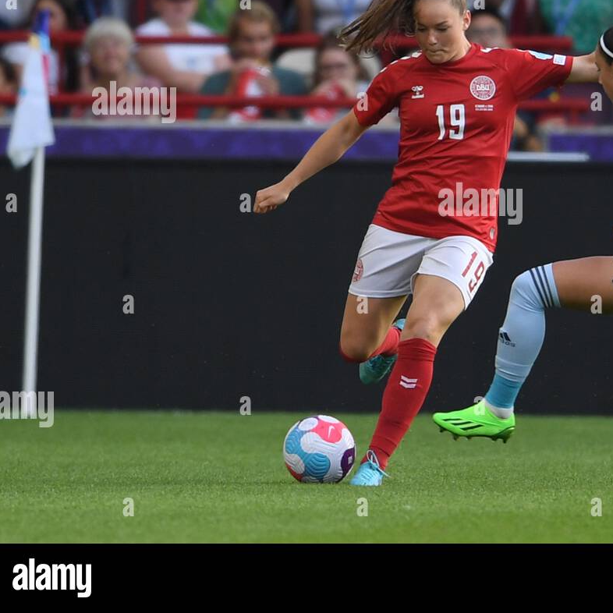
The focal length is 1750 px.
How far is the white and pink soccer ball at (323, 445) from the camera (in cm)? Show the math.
Opposite edges: (282, 450), (356, 450)
True size ≈ 29.5 cm
Size in pixels = 356 - 282 = 74 px
Depth = focal length × true size / size in pixels = 1750 × 29.5 / 74 = 697.6 cm
